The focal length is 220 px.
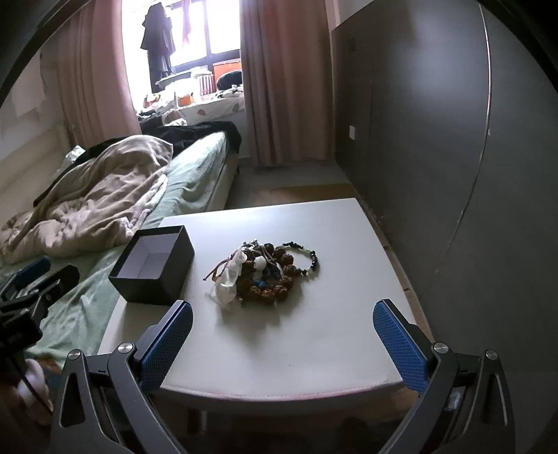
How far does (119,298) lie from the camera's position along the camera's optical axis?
273 mm

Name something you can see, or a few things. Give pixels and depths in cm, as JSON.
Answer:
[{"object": "box", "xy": [153, 267], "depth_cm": 32.1}]

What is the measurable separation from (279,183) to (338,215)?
3.753ft

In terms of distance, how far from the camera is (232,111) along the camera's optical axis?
4.771 feet

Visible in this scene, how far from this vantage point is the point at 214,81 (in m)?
1.80

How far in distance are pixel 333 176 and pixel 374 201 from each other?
518 millimetres

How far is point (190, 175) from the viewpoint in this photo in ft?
2.25

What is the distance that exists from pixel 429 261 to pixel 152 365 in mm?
786

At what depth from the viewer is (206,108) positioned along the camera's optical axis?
1.42 meters

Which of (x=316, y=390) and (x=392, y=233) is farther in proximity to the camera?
(x=392, y=233)

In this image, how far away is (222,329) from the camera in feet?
0.78

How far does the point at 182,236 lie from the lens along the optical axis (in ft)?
1.00

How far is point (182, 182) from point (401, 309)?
27.04 inches

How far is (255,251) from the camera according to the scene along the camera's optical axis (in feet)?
0.97

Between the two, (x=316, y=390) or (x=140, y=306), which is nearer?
(x=316, y=390)

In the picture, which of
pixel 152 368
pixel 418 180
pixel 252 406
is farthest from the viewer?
pixel 418 180

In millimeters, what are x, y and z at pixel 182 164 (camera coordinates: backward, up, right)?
(-753, 301, -395)

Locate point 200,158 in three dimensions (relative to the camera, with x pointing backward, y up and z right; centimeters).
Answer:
(-80.7, 34.2, -34.1)
